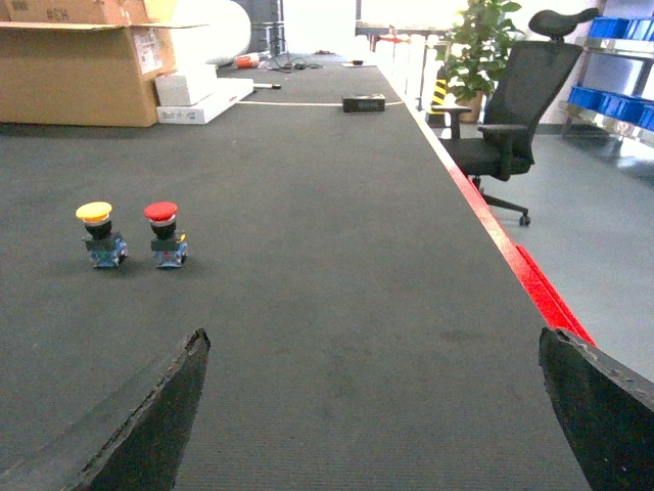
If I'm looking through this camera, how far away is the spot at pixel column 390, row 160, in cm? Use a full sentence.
The distance between the lens and the spot at pixel column 390, row 160 is 91.1 centimetres.
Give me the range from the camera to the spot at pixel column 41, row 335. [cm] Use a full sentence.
The spot at pixel column 41, row 335 has a depth from the camera of 41.2 centimetres.
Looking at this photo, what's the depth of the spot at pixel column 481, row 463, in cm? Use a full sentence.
In camera coordinates, the spot at pixel column 481, row 463 has a depth of 30.3 centimetres.
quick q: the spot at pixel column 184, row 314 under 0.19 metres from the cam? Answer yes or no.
No
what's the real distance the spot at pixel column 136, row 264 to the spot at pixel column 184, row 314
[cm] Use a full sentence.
A straight line from the spot at pixel column 136, row 264 to the spot at pixel column 184, row 314 would be 13.3 centimetres long.
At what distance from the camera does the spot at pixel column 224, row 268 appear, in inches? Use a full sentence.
The spot at pixel column 224, row 268 has a depth from the camera of 20.4 inches.
